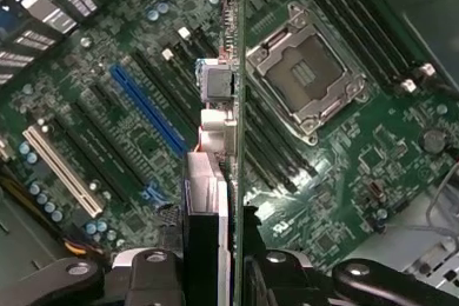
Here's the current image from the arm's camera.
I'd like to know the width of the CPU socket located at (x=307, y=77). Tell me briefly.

7.6 centimeters wide.

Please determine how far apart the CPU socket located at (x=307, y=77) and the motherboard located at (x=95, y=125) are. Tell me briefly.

Just about 17.4 centimeters.

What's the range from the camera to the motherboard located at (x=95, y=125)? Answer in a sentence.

I'd say 36.0 centimeters.

